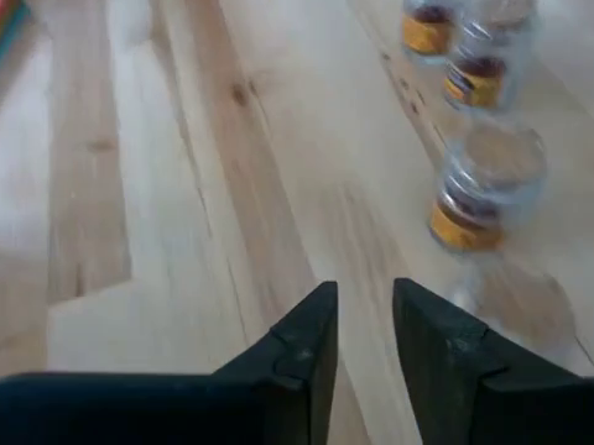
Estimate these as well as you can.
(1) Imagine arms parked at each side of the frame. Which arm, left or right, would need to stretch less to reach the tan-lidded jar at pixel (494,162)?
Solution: Right
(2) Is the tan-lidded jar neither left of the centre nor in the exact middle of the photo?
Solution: Yes
